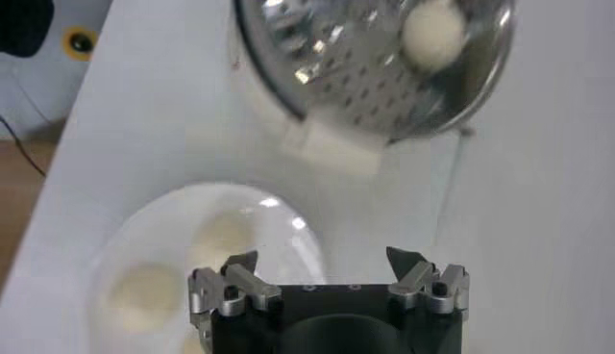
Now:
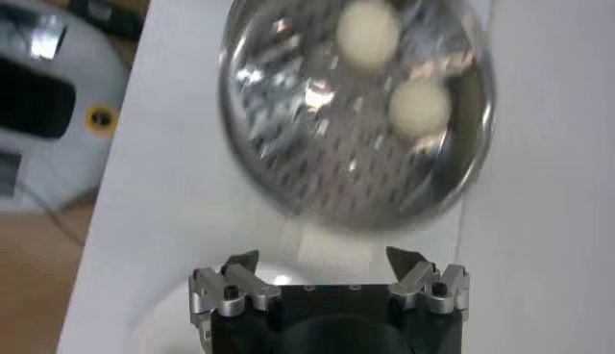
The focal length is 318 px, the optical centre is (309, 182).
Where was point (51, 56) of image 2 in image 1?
out of view
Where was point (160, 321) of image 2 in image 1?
[139, 233]
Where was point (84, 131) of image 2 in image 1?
[59, 52]
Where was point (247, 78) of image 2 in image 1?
out of view
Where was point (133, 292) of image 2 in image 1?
[110, 201]
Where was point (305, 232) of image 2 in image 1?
[311, 127]
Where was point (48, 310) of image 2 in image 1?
[5, 246]
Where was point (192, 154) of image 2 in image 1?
[188, 64]
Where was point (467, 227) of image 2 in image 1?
[455, 183]
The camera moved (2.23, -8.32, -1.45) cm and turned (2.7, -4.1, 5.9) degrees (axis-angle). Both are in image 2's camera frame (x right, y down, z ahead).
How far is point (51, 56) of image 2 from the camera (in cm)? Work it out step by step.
Same point in image 1: out of view, so can't triangulate
Estimated depth ≈ 85.9 cm
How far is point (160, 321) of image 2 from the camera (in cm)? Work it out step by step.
Same point in image 1: (139, 233)
Lens distortion: small
With the camera's turn undone = (139, 233) rotated by (-2.7, 4.1, -5.9) degrees = (172, 262)
Shift in y = 262 - 321 = -59 px
Pixels from centre = 262 - 182 = 80 px
Depth = (focal length × move down - pixels from centre × move ahead) / shift = (318 × (-8.32) - 80 × (-1.45)) / (-59) = (-2645.76 - (-116)) / (-59) = -2529.76 / (-59) = 42.9 cm
